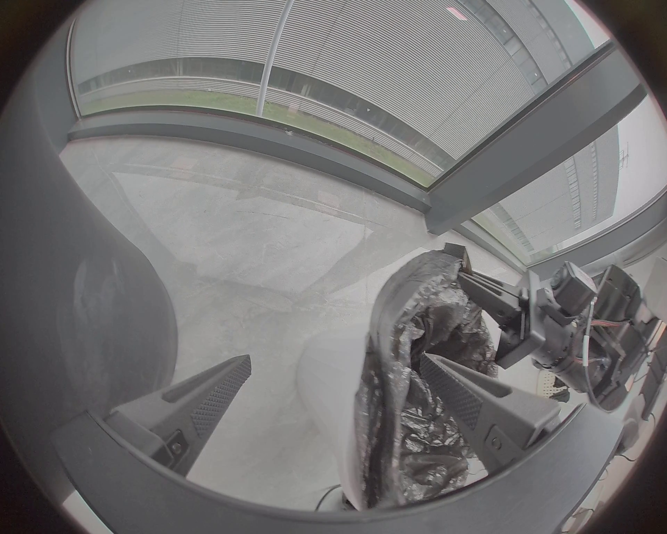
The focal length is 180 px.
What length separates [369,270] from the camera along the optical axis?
0.380 meters

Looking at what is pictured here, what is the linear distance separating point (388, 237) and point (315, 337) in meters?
0.277

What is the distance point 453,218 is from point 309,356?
472mm

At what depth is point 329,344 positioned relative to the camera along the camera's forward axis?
1.077 ft

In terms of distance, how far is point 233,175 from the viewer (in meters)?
0.305

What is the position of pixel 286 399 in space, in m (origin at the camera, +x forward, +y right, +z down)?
(0.276, -0.085, 0.235)

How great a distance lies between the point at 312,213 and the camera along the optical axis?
35.4 centimetres

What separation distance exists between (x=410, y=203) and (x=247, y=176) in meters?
0.419

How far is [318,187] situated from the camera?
37.9 cm

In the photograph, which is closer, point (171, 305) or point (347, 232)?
point (171, 305)

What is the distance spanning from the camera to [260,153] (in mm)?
345

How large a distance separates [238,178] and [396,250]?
380 mm

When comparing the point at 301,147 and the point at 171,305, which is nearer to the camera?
the point at 171,305

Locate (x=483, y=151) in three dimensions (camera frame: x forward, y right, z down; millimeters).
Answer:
(336, 394, -310)

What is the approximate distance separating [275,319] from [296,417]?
190mm

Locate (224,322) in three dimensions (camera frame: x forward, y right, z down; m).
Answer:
(0.276, -0.188, 0.092)

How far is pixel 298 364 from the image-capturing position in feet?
0.993

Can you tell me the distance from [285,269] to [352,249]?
142 millimetres

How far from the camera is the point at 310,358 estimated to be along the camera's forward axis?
0.313 meters

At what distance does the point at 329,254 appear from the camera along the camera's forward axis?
350 mm
